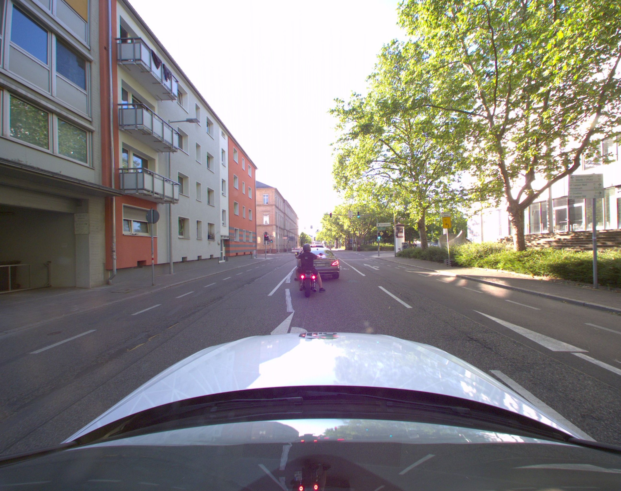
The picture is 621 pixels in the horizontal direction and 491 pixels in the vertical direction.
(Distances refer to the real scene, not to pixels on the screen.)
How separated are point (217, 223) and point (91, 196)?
10762mm

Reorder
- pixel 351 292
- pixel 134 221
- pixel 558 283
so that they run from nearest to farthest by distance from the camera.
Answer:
pixel 351 292
pixel 558 283
pixel 134 221

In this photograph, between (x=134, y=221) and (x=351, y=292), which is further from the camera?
(x=134, y=221)

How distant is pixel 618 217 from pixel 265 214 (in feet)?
150

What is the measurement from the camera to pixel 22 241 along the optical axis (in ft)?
29.9

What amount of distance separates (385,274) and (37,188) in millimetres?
13719

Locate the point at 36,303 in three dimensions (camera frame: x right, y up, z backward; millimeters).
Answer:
(-8080, -1693, -6737)

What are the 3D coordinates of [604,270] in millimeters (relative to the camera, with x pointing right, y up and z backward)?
(8922, -809, -7167)

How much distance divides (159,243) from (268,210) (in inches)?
1452

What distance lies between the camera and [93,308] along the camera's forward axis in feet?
21.4

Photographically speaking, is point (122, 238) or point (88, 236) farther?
point (122, 238)

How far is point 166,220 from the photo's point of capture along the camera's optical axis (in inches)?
516

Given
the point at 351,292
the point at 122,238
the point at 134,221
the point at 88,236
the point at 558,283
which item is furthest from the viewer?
the point at 134,221

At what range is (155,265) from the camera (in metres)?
12.4

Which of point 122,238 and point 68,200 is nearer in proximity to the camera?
point 68,200

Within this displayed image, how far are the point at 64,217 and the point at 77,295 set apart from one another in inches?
143

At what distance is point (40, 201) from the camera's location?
7.78 metres

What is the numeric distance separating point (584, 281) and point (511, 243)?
561cm

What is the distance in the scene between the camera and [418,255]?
20649mm

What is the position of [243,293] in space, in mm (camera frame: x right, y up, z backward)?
(-2412, -1645, -7846)

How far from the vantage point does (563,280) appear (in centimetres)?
832

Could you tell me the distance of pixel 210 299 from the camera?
7.15 m

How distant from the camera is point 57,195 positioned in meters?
8.32
